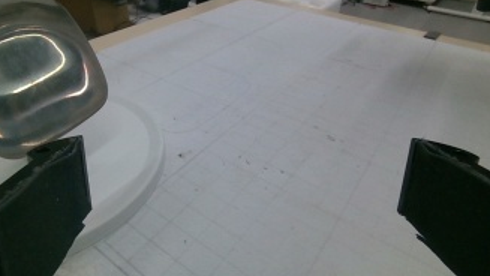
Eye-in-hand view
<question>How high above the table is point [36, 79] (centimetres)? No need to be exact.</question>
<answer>~9 centimetres</answer>
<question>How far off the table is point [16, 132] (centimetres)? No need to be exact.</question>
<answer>~7 centimetres</answer>
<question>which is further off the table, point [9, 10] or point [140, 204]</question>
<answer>Point [9, 10]</answer>
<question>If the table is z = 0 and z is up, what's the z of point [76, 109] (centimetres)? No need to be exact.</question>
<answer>~7 centimetres</answer>
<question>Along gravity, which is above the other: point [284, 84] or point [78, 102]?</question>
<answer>Point [78, 102]</answer>
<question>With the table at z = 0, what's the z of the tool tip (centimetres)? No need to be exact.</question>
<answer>~12 centimetres</answer>
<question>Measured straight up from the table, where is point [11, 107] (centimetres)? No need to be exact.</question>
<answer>~8 centimetres</answer>
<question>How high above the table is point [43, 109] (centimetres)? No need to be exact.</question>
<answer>~8 centimetres</answer>
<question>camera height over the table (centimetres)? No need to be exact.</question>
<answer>~19 centimetres</answer>
